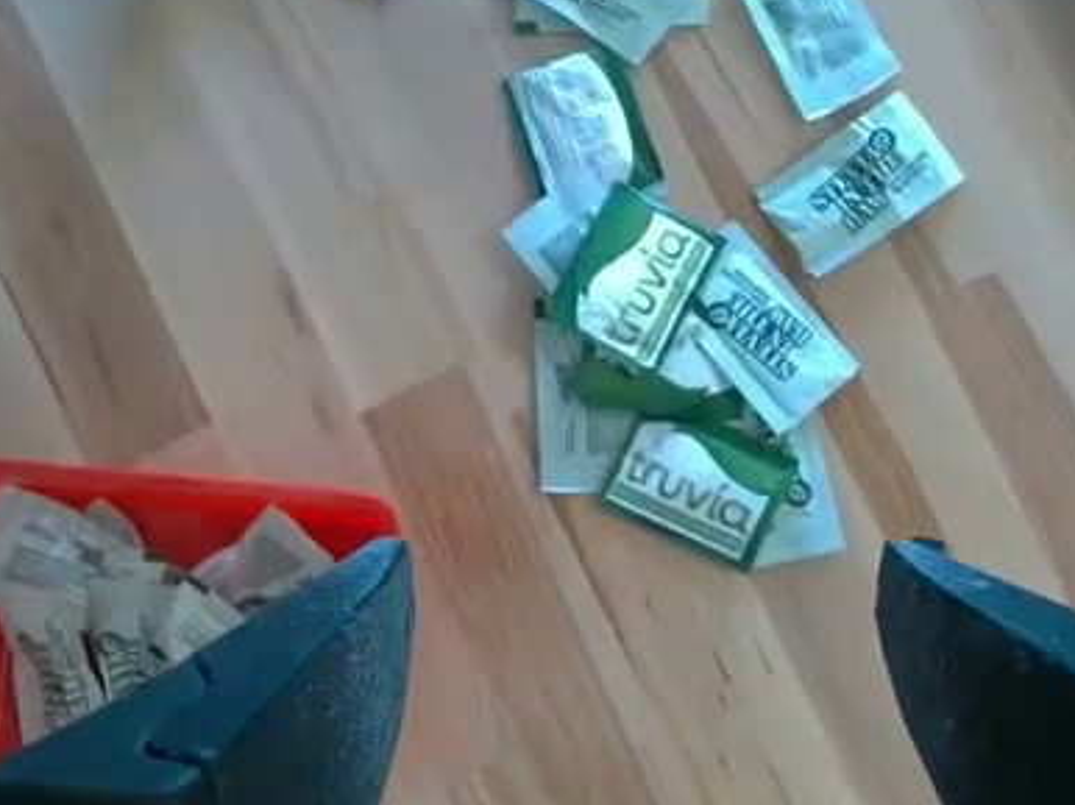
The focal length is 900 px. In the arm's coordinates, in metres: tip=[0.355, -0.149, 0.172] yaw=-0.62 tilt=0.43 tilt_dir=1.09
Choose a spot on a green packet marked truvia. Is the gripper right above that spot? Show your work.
Green packet marked truvia: pixel (703, 483)
Where the gripper would land: (639, 516)
Offset right in the picture: about 0.020 m
Offset up in the picture: about 0.010 m
Picture right, in the arm's axes = (cos(yaw), sin(yaw)) = (cos(-0.62), sin(-0.62)) = (0.814, -0.581)
Picture up, in the arm's axes = (-sin(yaw), cos(yaw)) = (0.581, 0.814)
Move = offset right * picture right + offset up * picture up = 0.020 * (0.814, -0.581) + 0.010 * (0.581, 0.814) = (0.022, -0.003) m
New position = tip + move = (0.355, -0.149) + (0.022, -0.003) = (0.377, -0.152) m
Distance to move = sqrt(0.022^2 + (-0.003)^2) = 0.022 m
Lined up (within 0.02 m)? 0.022 >= 0.02, so no
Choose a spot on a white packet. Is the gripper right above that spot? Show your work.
White packet: pixel (881, 171)
Where the gripper would land: (639, 516)
Offset right in the picture: about 0.076 m
Offset up in the picture: about 0.108 m
Picture right, in the arm's axes = (cos(yaw), sin(yaw)) = (cos(-0.62), sin(-0.62)) = (0.814, -0.581)
Picture up, in the arm's axes = (-sin(yaw), cos(yaw)) = (0.581, 0.814)
Move = offset right * picture right + offset up * picture up = 0.076 * (0.814, -0.581) + 0.108 * (0.581, 0.814) = (0.125, 0.044) m
New position = tip + move = (0.355, -0.149) + (0.125, 0.044) = (0.480, -0.105) m
Distance to move = sqrt(0.125^2 + 0.044^2) = 0.133 m
Lined up (within 0.02 m)? 0.133 >= 0.02, so no
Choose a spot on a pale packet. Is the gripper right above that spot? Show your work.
Pale packet: pixel (775, 349)
Where the gripper would land: (639, 516)
Offset right in the picture: about 0.042 m
Offset up in the picture: about 0.052 m
Picture right, in the arm's axes = (cos(yaw), sin(yaw)) = (cos(-0.62), sin(-0.62)) = (0.814, -0.581)
Picture up, in the arm's axes = (-sin(yaw), cos(yaw)) = (0.581, 0.814)
Move = offset right * picture right + offset up * picture up = 0.042 * (0.814, -0.581) + 0.052 * (0.581, 0.814) = (0.064, 0.018) m
New position = tip + move = (0.355, -0.149) + (0.064, 0.018) = (0.419, -0.131) m
Distance to move = sqrt(0.064^2 + 0.018^2) = 0.066 m
Lined up (within 0.02 m)? 0.066 >= 0.02, so no
